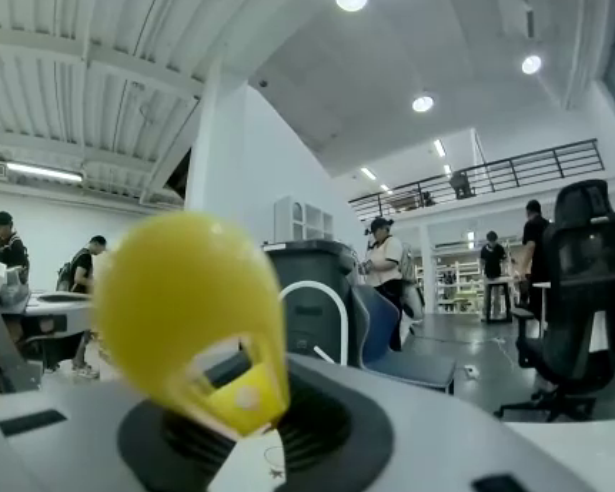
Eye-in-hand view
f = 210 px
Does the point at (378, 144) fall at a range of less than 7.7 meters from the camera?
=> yes
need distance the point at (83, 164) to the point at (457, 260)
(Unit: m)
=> 6.95 meters
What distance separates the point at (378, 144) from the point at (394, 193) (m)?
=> 1.42 meters
